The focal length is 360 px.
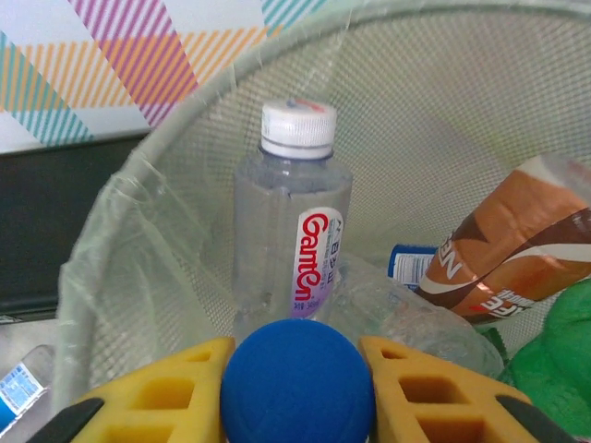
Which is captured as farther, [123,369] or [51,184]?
[51,184]

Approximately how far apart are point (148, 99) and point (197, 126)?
0.331 meters

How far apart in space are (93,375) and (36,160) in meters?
0.432

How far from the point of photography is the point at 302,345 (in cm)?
7.1

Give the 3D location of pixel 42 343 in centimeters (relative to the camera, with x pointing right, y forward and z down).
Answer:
(-27.6, 39.7, 13.4)

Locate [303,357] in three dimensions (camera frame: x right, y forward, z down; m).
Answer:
(0.002, 0.070, 0.026)

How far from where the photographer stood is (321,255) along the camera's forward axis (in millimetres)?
159

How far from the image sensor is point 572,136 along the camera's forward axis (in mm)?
184

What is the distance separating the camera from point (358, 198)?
253 mm

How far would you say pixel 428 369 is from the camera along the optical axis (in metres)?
0.072

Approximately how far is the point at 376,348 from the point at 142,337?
76 millimetres

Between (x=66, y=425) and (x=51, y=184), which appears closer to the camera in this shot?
(x=66, y=425)

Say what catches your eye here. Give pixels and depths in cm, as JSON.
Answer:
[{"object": "white cap", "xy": [298, 129], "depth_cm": 13.8}, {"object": "open bin", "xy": [112, 240], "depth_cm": 11.8}, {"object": "blue cap", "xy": [297, 397], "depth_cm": 6.5}]

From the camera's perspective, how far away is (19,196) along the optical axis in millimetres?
411

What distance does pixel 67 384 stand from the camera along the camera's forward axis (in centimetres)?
9.8

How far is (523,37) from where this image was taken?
16.0cm

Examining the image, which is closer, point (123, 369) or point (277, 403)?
point (277, 403)

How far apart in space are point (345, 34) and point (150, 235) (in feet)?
0.388
